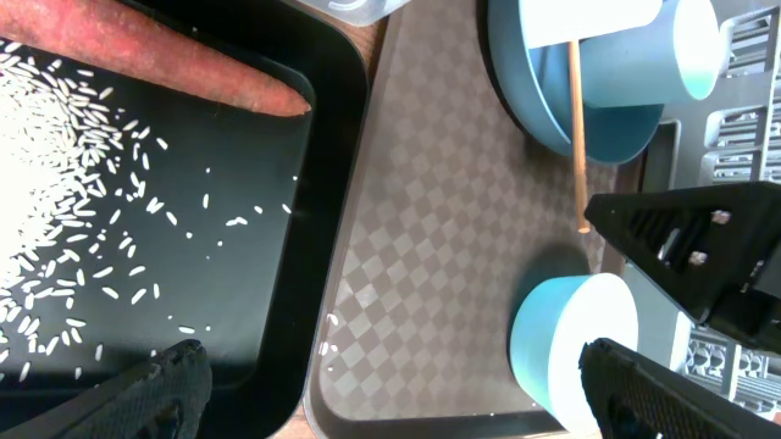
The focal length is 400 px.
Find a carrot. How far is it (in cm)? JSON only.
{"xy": [99, 32], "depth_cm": 14.1}
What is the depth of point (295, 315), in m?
0.19
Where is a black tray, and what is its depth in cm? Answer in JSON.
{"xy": [261, 148], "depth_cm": 19.5}
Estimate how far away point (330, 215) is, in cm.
18.8
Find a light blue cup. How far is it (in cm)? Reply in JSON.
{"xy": [576, 310], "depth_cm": 27.4}
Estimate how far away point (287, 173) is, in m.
0.20
